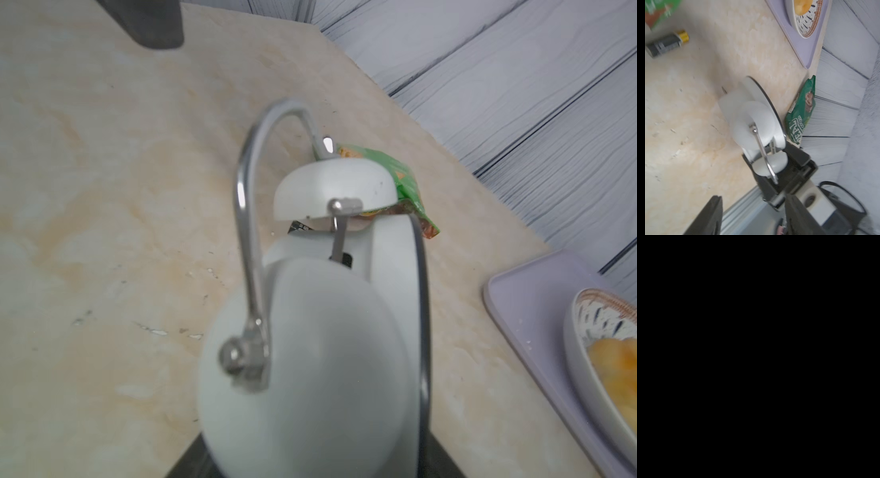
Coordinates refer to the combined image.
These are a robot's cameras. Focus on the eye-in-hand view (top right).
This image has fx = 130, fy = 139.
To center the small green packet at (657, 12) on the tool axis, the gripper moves 3.2 inches to the left and 4.6 inches up.
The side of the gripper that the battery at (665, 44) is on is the left.
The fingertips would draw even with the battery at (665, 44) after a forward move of 4.2 inches.
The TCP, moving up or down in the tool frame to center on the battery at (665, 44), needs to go 3.8 inches up.
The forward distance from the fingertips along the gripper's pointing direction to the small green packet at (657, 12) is 3.2 inches.
